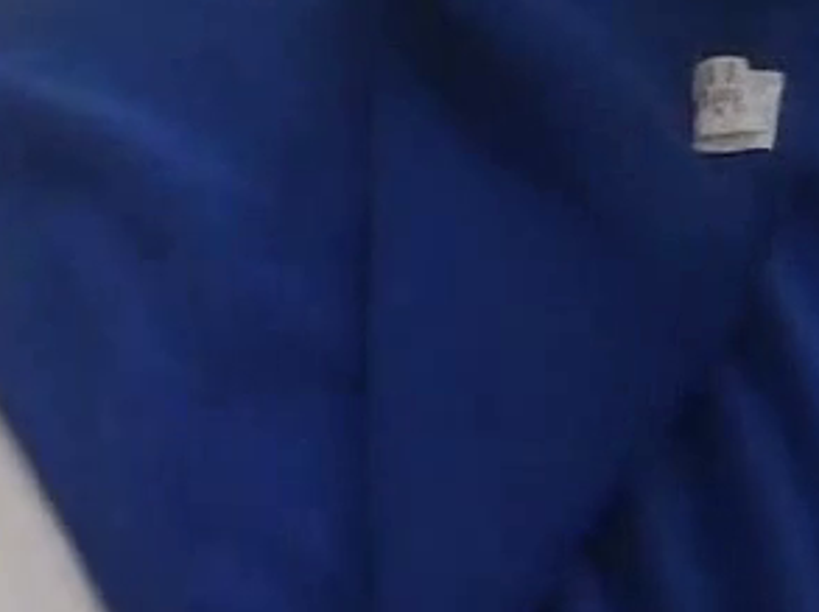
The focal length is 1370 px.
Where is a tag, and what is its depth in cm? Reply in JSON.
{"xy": [739, 102], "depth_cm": 32.5}
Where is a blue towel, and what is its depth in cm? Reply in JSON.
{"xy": [658, 493], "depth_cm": 28.6}
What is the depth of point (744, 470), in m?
0.29
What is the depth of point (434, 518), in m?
0.28
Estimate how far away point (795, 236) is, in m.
0.31
